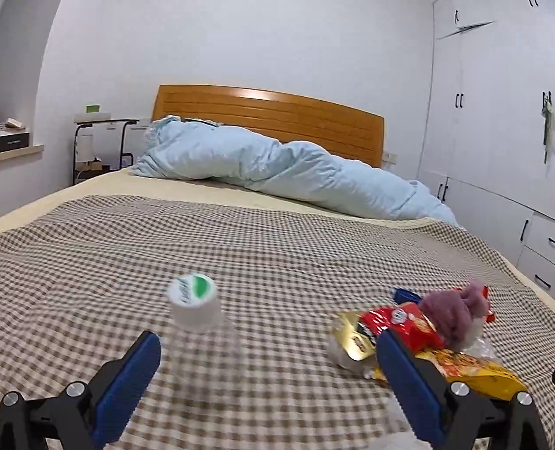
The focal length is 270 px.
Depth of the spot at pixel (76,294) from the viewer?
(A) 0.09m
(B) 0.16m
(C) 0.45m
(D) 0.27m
D
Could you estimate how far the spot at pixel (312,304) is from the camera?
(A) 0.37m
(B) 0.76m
A
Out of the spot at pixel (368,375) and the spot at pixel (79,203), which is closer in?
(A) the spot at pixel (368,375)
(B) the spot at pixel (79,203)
A
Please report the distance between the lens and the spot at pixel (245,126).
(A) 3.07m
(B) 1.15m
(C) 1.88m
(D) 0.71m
C
